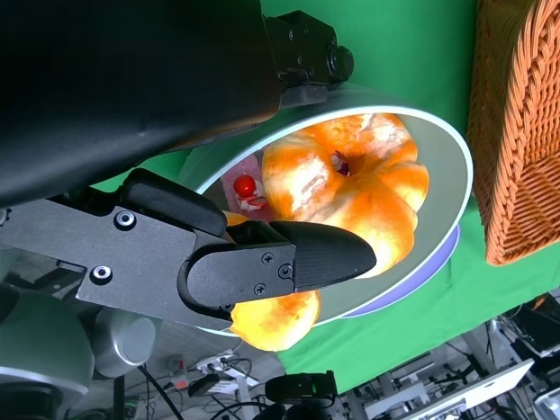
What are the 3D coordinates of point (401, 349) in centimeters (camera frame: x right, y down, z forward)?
(26.0, 29.7, 73.9)

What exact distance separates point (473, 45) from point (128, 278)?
0.900 feet

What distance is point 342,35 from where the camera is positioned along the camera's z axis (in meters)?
0.22

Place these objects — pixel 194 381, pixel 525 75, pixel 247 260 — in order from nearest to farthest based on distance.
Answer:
pixel 247 260
pixel 525 75
pixel 194 381

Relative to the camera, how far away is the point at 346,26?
0.22m

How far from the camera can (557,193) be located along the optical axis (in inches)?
13.44

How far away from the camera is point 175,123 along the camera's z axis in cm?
7.4

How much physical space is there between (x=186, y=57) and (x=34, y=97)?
3.1 centimetres

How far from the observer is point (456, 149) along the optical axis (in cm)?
20.2

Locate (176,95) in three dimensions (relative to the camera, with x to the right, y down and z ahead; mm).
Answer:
(-22, -24, 74)

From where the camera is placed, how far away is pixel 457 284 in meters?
0.56

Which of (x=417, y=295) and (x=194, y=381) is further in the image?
(x=194, y=381)

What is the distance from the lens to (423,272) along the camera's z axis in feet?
1.46

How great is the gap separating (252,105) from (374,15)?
0.555 feet

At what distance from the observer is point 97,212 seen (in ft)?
0.30

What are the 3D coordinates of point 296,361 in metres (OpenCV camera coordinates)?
(0.029, 0.262, 0.606)

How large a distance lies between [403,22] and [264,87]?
0.18 metres

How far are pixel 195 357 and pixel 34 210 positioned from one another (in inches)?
76.54

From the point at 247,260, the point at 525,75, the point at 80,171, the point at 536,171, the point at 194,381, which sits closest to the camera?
the point at 80,171

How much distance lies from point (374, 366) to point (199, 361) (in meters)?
1.35

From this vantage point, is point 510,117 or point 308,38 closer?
point 308,38

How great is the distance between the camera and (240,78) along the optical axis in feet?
0.29

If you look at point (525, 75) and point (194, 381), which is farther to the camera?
point (194, 381)
